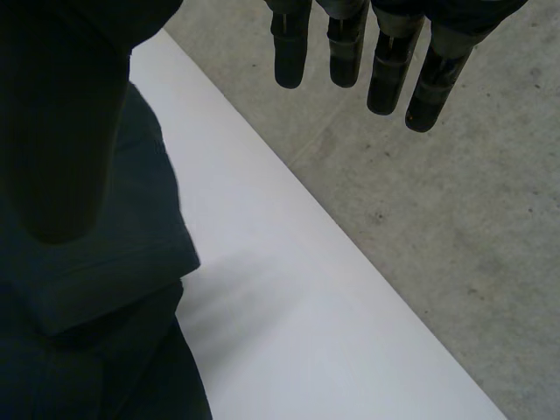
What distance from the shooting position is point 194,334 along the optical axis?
0.32m

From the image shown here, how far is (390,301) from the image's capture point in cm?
62.0

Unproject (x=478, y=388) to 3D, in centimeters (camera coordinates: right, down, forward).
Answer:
(35.9, 32.3, 60.8)

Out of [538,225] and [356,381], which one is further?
[538,225]

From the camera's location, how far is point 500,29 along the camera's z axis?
1.712 feet

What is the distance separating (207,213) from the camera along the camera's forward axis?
1.497 ft

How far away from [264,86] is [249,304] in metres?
0.52

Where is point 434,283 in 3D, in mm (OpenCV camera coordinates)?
(286, 140, 624)

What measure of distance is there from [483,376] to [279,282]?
1.456ft

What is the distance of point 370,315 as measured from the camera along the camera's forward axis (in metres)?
0.54

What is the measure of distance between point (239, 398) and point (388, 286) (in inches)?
16.97

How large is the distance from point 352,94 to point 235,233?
1.212 feet

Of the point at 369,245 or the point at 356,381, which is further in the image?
the point at 369,245

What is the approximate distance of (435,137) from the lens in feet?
1.93

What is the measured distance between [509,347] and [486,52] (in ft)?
1.59

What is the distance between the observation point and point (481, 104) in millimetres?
547

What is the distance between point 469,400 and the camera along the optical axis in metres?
0.56

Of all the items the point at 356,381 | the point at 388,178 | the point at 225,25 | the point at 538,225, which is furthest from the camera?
the point at 225,25

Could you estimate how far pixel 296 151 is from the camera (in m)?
0.73

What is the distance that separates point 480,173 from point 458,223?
90 millimetres

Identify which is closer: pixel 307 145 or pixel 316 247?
pixel 316 247

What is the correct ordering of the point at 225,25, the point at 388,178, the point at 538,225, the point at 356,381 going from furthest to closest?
the point at 225,25, the point at 388,178, the point at 538,225, the point at 356,381

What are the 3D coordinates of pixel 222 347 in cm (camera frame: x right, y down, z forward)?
(-5.1, 13.3, 32.6)
